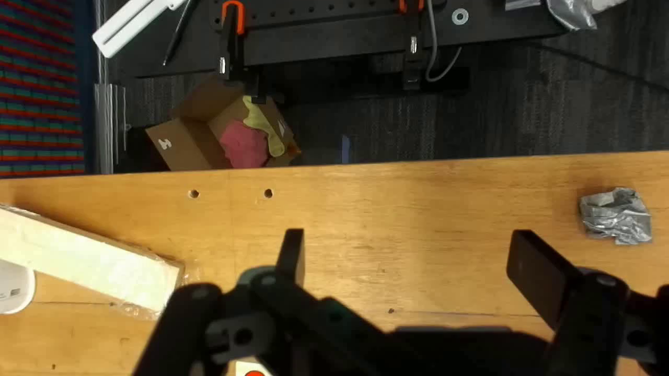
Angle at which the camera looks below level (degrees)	78
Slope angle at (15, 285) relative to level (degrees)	33
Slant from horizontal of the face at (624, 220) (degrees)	36
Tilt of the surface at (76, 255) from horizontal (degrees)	3
